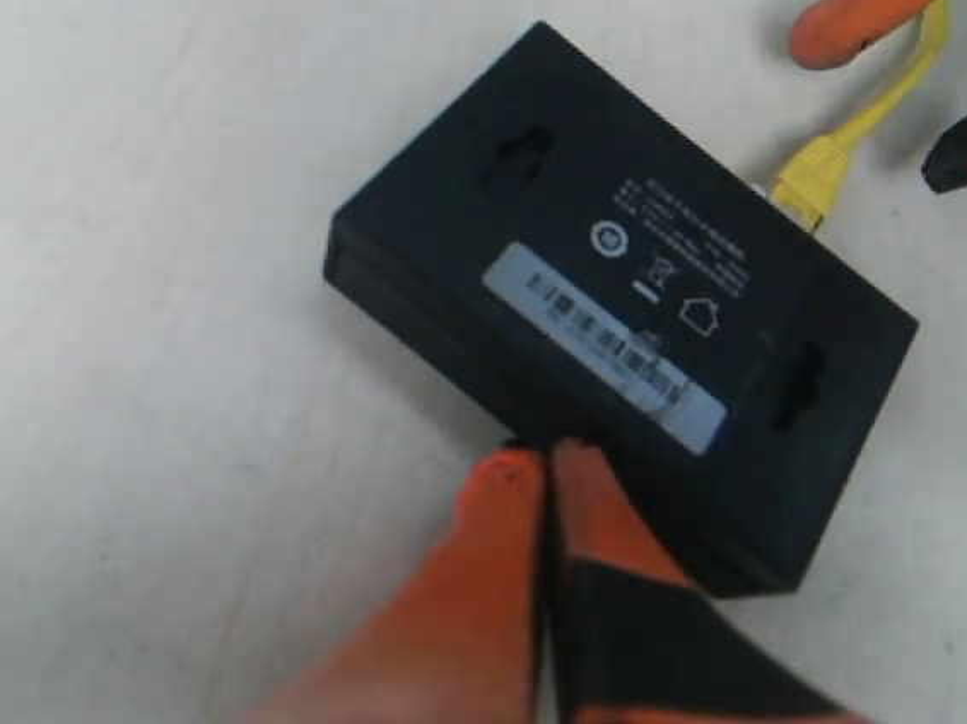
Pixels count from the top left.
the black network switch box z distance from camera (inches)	4.7
